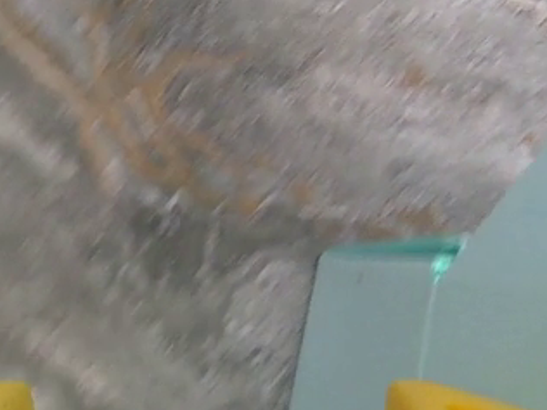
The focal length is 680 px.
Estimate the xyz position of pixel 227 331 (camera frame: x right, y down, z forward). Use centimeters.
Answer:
(-1.0, 2.7, 14.9)

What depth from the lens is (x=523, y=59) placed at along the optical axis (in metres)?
0.208

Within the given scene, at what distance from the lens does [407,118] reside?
18.1 cm

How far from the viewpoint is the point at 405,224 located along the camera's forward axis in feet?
0.587

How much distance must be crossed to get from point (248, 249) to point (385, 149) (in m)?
0.048

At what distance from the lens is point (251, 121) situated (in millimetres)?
155

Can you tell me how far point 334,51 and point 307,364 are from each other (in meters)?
0.075

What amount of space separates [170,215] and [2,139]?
38 millimetres

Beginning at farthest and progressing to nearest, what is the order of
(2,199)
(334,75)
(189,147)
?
(334,75), (189,147), (2,199)

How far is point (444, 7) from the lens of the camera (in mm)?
191

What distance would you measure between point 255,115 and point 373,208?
0.040 metres

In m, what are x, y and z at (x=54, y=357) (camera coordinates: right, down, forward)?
(-0.042, 0.029, 0.128)

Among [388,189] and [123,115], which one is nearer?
[123,115]

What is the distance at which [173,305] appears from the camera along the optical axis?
14.2cm

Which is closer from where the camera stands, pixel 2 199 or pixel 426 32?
pixel 2 199

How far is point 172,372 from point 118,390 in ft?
0.039

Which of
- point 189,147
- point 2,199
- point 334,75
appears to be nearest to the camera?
point 2,199

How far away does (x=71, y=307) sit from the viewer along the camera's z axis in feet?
0.428

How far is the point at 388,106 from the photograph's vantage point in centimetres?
17.8

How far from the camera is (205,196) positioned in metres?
0.148

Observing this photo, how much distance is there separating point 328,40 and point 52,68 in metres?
0.070

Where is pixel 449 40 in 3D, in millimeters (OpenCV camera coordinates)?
(48, -46, 191)

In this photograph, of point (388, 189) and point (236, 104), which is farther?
point (388, 189)
